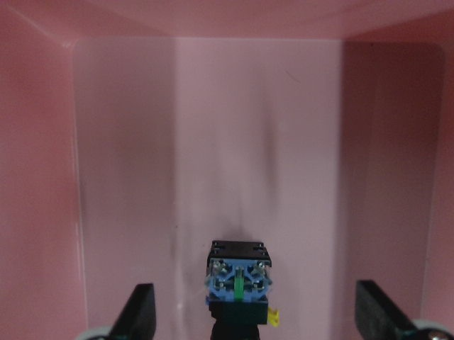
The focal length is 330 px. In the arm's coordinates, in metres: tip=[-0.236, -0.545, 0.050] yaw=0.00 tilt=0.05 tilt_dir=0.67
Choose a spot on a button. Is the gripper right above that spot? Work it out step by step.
Button: pixel (238, 283)
Where the gripper would land: (249, 275)
Error right in the image: about -0.006 m
Error up in the image: about -0.004 m
Image right, in the arm's axes = (cos(yaw), sin(yaw)) = (cos(0.00), sin(0.00)) = (1.000, 0.000)
Image up, in the arm's axes = (-sin(yaw), cos(yaw)) = (0.000, 1.000)
Move = error right * image right + error up * image up = -0.006 * (1.000, 0.000) + (-0.004) * (0.000, 1.000) = (-0.006, -0.004) m
New position = tip + move = (-0.236, -0.545) + (-0.006, -0.004) = (-0.242, -0.549) m
Distance to move = sqrt((-0.006)^2 + (-0.004)^2) = 0.007 m
Lined up (within 0.02 m)? 0.007 < 0.02, so yes
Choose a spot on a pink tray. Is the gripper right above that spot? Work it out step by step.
Pink tray: pixel (42, 177)
Where the gripper would land: (249, 275)
Error right in the image: about -0.104 m
Error up in the image: about 0.057 m
Image right, in the arm's axes = (cos(yaw), sin(yaw)) = (cos(0.00), sin(0.00)) = (1.000, 0.000)
Image up, in the arm's axes = (-sin(yaw), cos(yaw)) = (0.000, 1.000)
Move = error right * image right + error up * image up = -0.104 * (1.000, 0.000) + 0.057 * (0.000, 1.000) = (-0.104, 0.057) m
New position = tip + move = (-0.236, -0.545) + (-0.104, 0.057) = (-0.340, -0.488) m
Distance to move = sqrt((-0.104)^2 + 0.057^2) = 0.119 m
Lined up (within 0.02 m)? 0.119 >= 0.02, so no
